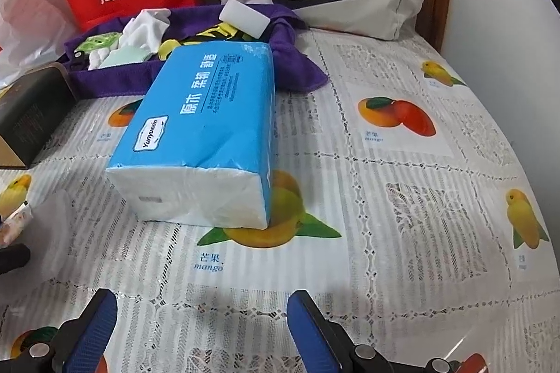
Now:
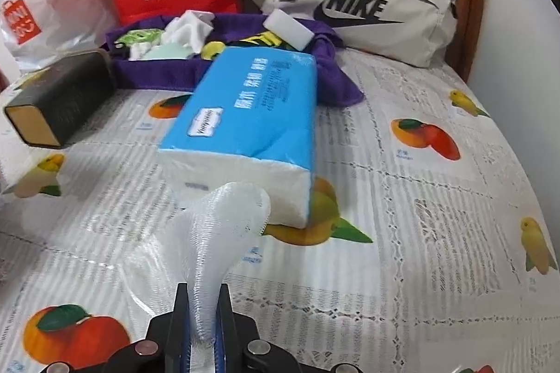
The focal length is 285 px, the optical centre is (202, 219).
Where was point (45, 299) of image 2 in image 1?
[25, 324]
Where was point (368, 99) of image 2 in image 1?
[333, 81]
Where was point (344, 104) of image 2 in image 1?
[307, 89]
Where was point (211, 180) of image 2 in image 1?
[162, 192]
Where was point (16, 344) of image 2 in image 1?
hidden
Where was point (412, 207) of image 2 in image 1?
[384, 193]
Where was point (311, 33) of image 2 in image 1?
[267, 19]
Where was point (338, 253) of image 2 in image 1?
[304, 252]
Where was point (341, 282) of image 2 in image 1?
[308, 283]
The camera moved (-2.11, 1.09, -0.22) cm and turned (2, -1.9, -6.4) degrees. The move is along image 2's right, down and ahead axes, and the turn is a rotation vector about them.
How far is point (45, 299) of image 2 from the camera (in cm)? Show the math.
Match in image 1: (25, 324)
Lens distortion: too large to triangulate
Depth by eye ~ 17.0 cm
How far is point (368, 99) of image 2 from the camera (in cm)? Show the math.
Match in image 1: (333, 81)
Lens distortion: too large to triangulate
Depth by eye ~ 25.1 cm
